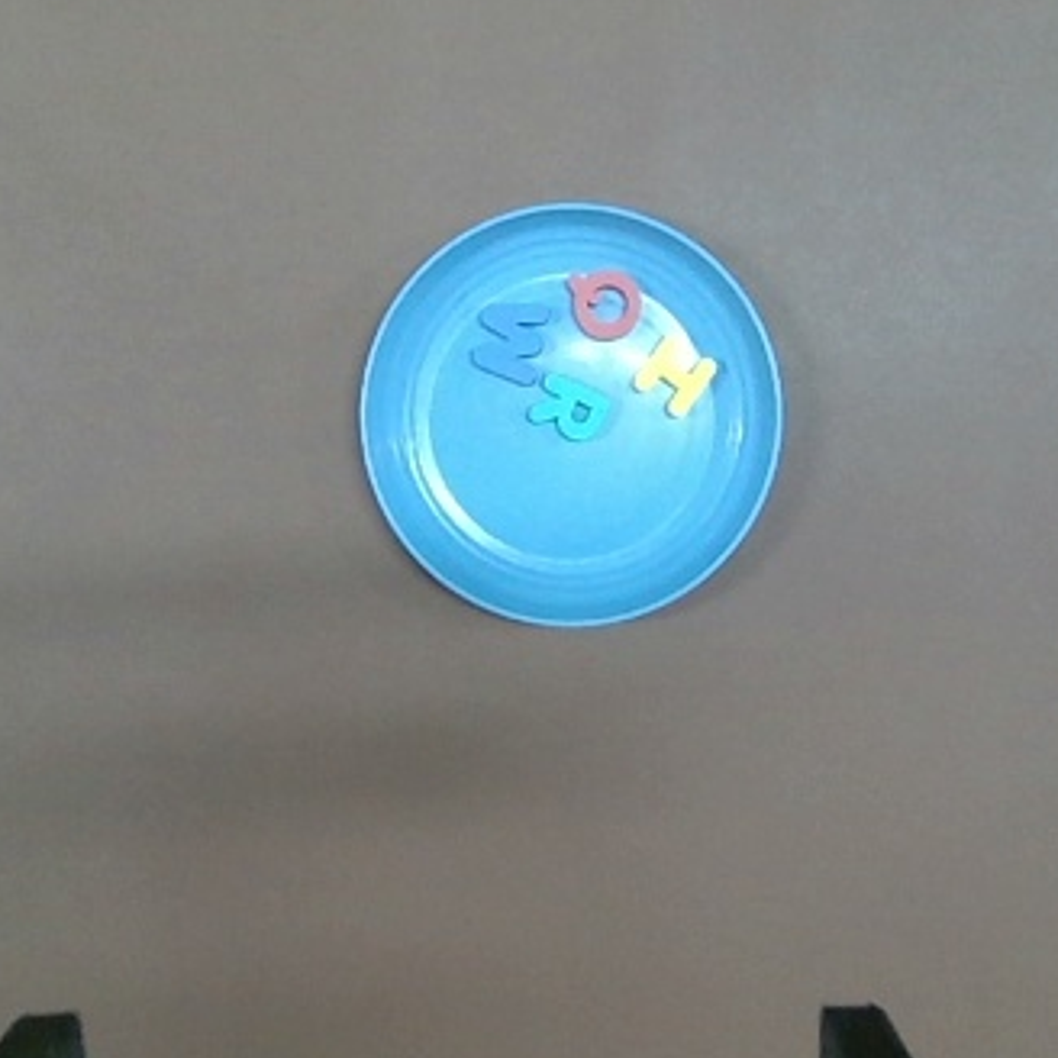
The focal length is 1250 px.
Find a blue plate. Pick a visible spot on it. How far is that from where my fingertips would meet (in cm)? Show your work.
Where the fingertips would meet: pixel (457, 1027), depth ≈ 16.4 cm
Blue plate: pixel (572, 391), depth ≈ 60.2 cm
Ahead = object depth − fingertip depth = 60.2 − 16.4 = 43.8 cm
Right of the fingertips ≈ 2.7 cm
Down from the fingertips ≈ -14.7 cm
Total distance = √(ahead² + right² + down²) = √(43.8² + 2.7² + (-14.7)²) = 46.3 cm
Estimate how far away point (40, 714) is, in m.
0.645
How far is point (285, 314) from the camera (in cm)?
61.2
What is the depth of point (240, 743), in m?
0.638
